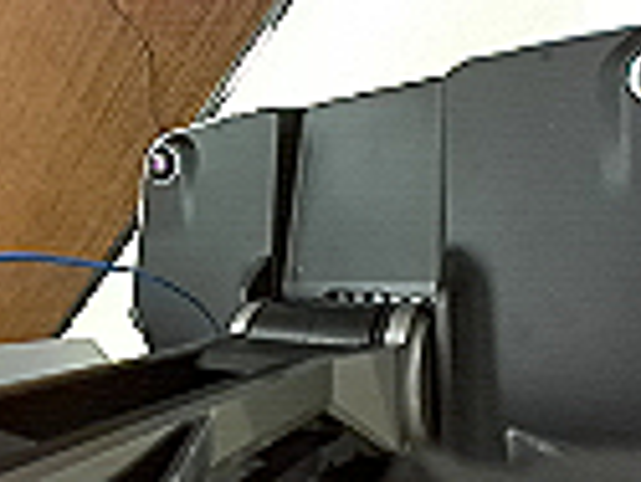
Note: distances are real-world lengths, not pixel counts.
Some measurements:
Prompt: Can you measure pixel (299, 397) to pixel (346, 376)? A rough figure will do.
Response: My estimate is 0.06 meters.

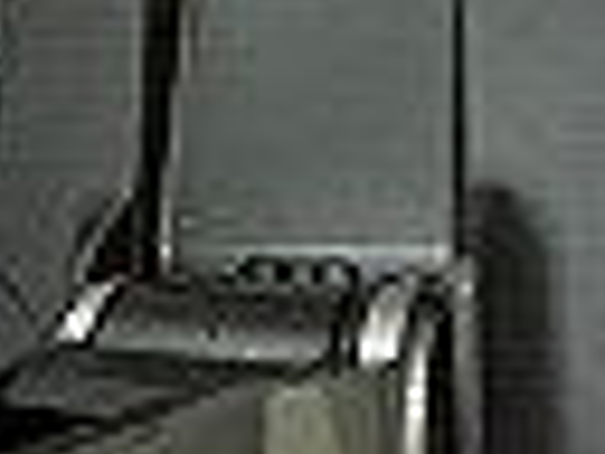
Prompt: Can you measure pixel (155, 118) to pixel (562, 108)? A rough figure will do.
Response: My estimate is 0.24 meters.

